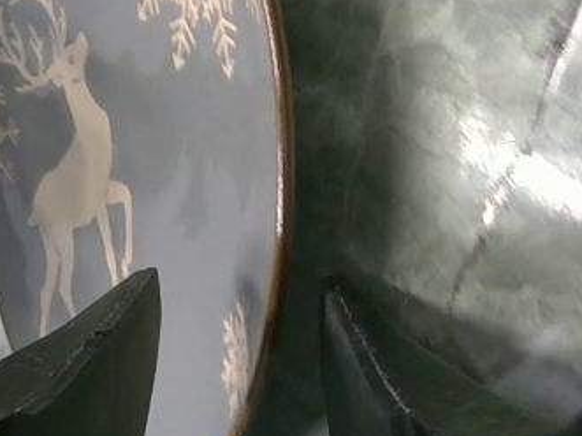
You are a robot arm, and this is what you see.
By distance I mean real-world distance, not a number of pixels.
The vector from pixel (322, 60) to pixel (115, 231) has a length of ten centimetres.
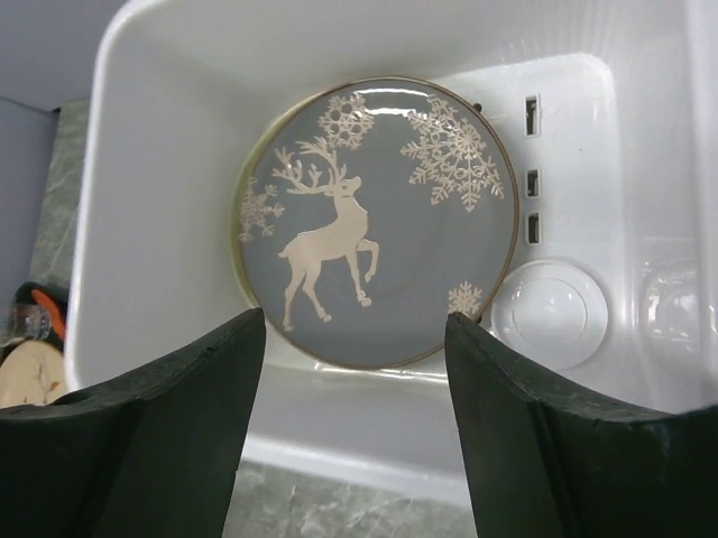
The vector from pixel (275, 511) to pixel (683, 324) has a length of thirty-six centimetres.
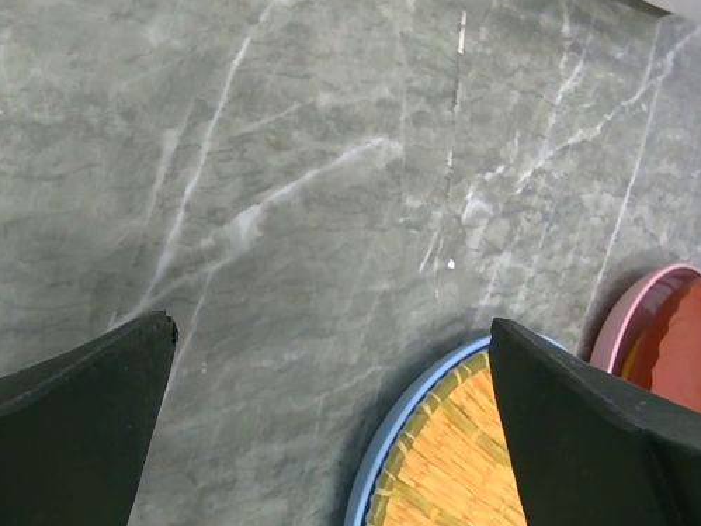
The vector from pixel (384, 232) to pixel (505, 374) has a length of fourteen centimetres.
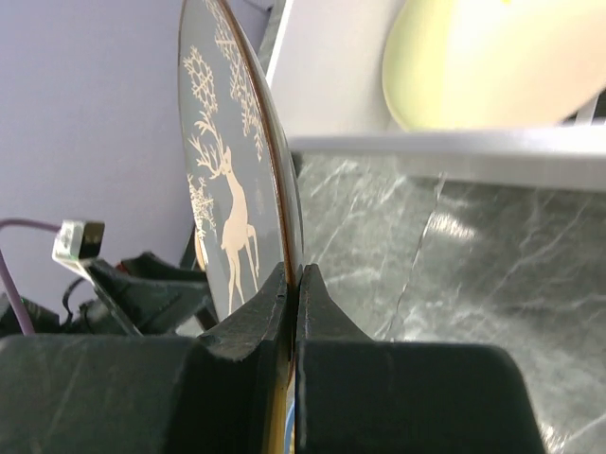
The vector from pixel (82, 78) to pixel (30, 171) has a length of eighteen centimetres.
